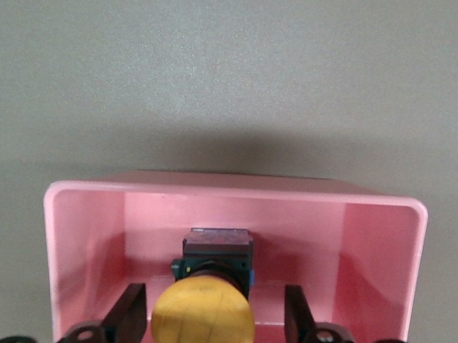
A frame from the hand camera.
Point to a yellow cap, then give the depth in cm.
(203, 338), 12.6cm
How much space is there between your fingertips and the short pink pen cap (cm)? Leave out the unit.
short pink pen cap not found
